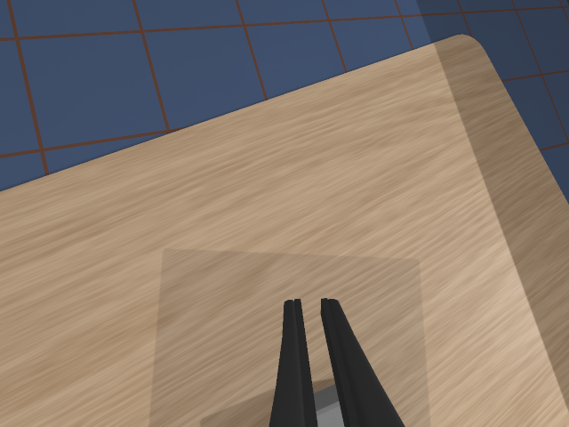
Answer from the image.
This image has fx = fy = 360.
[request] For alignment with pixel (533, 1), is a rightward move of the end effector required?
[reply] Yes
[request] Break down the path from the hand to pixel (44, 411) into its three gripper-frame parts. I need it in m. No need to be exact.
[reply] Left: 0.09 m / down: 0.05 m / forward: 0.01 m
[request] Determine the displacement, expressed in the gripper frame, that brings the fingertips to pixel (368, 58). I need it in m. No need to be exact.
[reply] Right: 0.04 m / up: 0.07 m / forward: 0.13 m
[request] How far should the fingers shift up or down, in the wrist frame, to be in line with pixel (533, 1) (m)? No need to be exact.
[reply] Up: 0.11 m
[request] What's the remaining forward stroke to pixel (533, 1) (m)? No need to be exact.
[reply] ~0.19 m
